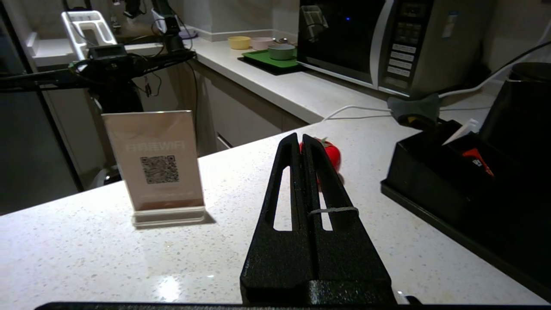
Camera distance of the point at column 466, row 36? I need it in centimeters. It's about 77.2 centimeters away.
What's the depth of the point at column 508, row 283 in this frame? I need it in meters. It's about 0.326 meters away.
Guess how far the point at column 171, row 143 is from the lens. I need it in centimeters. It's roughly 35.3 centimeters from the lens.
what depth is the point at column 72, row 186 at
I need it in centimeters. Roughly 151.1 centimeters.
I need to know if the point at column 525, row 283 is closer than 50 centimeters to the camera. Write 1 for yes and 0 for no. 1
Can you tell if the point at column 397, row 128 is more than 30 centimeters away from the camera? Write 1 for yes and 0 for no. 1
